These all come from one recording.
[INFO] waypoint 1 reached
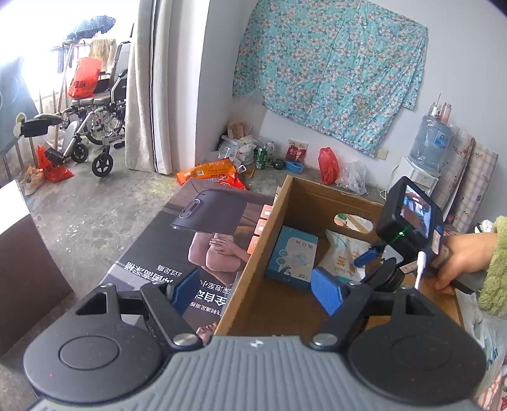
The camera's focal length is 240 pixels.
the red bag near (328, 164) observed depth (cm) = 151.7
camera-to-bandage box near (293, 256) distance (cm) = 34.9
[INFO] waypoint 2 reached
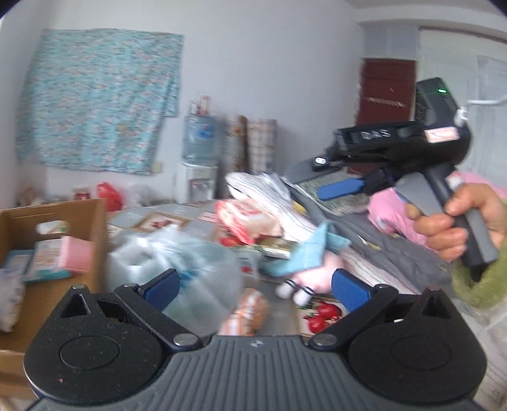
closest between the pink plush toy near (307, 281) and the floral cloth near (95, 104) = pink plush toy
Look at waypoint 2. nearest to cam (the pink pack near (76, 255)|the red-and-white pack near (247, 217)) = pink pack
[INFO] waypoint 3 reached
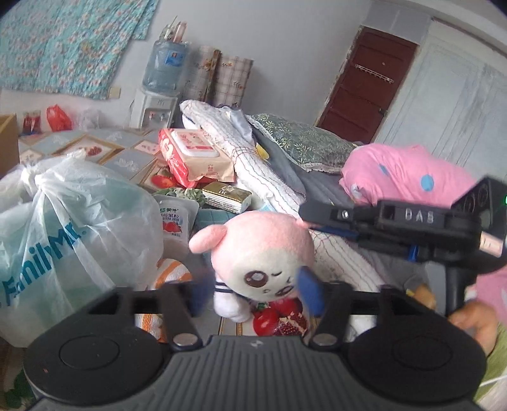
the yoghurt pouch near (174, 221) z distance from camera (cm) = 24.0
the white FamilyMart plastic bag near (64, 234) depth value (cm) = 12.8
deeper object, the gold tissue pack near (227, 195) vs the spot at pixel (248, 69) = spot at pixel (248, 69)
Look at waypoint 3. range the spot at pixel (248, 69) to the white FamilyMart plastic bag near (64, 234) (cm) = 173.3
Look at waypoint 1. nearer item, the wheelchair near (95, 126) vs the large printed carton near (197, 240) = large printed carton
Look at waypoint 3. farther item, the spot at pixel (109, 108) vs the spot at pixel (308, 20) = spot at pixel (308, 20)
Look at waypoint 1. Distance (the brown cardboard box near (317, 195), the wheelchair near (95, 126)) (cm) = 125.3
